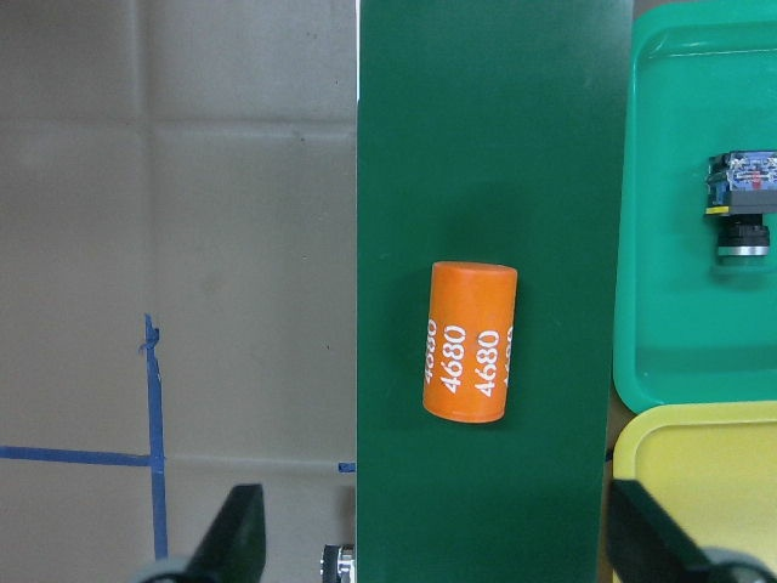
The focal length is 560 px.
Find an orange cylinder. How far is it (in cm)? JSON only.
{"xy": [474, 294], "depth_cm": 29.1}
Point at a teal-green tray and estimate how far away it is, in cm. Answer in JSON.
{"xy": [695, 316], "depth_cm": 38.7}
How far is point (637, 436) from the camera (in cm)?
37.1
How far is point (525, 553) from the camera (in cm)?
34.2
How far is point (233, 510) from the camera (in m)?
0.128
